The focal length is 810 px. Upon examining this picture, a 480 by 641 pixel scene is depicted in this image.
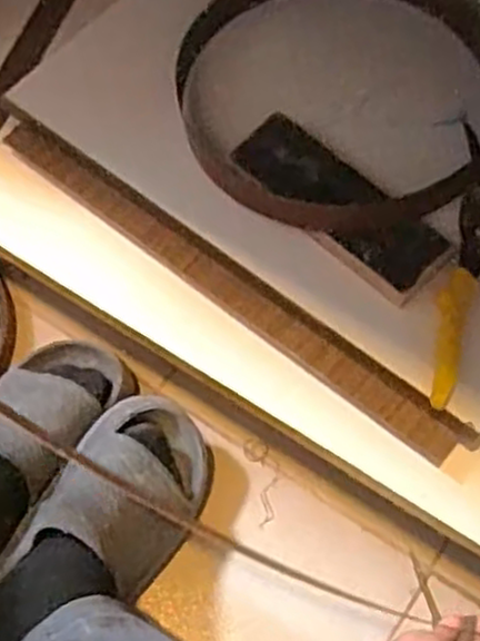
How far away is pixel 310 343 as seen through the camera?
23.86 inches

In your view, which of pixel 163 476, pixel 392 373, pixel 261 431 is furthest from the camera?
pixel 261 431

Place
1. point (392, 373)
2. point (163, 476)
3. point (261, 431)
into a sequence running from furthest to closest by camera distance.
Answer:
1. point (261, 431)
2. point (163, 476)
3. point (392, 373)

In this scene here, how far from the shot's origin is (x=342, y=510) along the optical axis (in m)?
0.71

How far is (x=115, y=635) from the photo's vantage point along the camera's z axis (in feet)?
1.77

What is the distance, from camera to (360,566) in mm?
693

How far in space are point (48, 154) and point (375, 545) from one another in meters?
0.43

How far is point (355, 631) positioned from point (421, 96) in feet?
1.45

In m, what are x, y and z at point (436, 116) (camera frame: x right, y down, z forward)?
(0.157, -0.159, 0.670)

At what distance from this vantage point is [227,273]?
24.66 inches

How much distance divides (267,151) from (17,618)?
0.40 meters

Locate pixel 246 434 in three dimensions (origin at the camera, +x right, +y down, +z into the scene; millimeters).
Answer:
(6, 106, 737)

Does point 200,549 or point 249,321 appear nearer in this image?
point 249,321

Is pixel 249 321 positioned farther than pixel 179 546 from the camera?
No

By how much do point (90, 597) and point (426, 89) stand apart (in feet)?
1.55

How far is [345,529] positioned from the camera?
0.70 meters

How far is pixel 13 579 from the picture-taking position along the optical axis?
1.986ft

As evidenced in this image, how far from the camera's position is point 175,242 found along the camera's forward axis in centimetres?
64.5

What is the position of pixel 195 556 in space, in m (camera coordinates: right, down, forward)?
(-0.040, 0.208, 0.689)

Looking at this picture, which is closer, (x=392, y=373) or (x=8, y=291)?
(x=392, y=373)

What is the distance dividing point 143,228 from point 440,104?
256 mm

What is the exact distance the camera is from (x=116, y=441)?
0.66 meters

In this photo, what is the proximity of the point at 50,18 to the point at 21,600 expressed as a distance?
503mm
